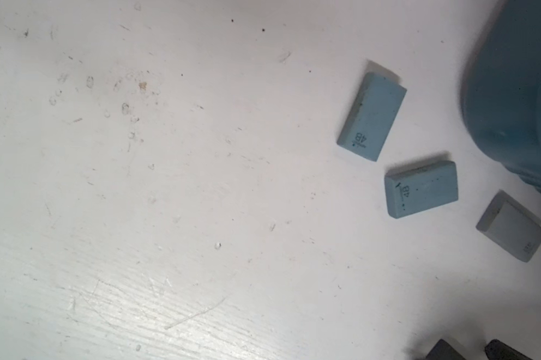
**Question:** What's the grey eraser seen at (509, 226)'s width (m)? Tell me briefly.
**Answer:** Roughly 0.027 m.

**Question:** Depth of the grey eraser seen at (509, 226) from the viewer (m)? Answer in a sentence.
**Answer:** It's about 0.247 m away.

